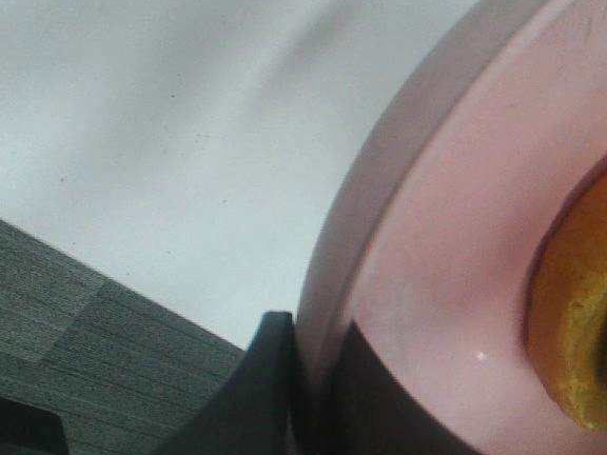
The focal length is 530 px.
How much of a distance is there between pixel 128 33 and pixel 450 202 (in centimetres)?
14.7

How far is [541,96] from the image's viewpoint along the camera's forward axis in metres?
0.100

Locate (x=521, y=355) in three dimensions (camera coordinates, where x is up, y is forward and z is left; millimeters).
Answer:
(-32, 135, -55)

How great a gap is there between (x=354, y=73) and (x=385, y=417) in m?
0.204

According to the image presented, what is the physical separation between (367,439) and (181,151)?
177 mm

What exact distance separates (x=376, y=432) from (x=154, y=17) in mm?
177

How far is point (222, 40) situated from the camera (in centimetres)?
21.4

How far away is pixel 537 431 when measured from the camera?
142mm

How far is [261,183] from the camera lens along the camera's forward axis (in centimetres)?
25.2

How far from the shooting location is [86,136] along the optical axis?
20.3cm

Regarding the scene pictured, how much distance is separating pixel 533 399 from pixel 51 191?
18.1cm

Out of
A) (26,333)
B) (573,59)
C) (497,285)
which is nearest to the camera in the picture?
(573,59)

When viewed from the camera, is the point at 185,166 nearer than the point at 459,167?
No

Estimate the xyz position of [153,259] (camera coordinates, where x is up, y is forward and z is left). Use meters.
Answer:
(-0.015, 0.241, 0.068)

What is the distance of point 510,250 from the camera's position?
0.121 metres

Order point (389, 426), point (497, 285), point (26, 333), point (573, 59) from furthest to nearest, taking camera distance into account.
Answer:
point (26, 333) → point (497, 285) → point (573, 59) → point (389, 426)

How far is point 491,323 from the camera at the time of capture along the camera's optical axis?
0.128m

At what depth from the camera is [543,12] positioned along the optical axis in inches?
2.83

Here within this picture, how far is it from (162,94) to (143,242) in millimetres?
67

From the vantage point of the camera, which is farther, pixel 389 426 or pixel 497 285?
pixel 497 285

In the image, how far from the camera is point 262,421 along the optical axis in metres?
0.075

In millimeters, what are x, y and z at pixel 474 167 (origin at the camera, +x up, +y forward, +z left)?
(12, 103, -33)

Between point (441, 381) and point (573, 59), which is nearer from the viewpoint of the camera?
point (573, 59)
